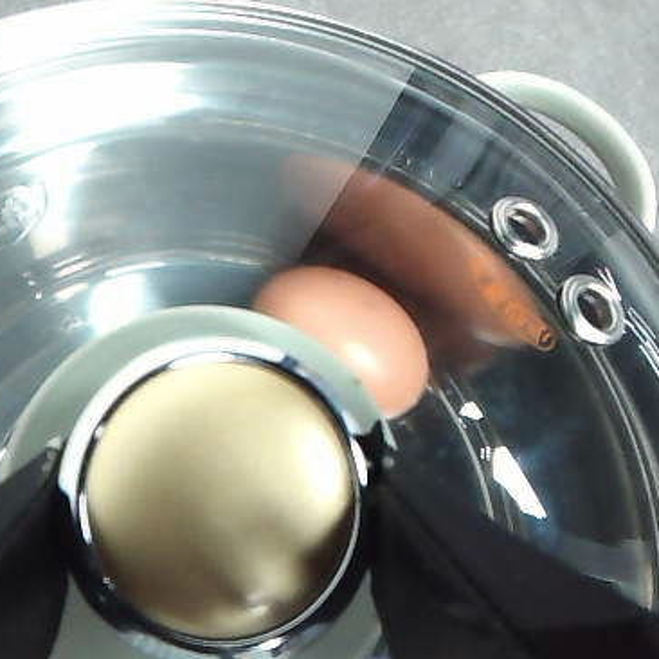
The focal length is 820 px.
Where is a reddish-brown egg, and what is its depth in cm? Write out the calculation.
Position in the image: (348, 334)
Edges: (286, 271), (425, 388)
Span in pixels = √((425 - 286)² + (388 - 271)²) = 182 px
Physical span ≈ 5.2 cm
Distance from the camera = focal length × physical span / span in pixels = 820 × 5.2 / 182 = 23.4 cm
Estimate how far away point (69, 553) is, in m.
0.114
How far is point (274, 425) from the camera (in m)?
0.110
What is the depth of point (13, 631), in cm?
9.6
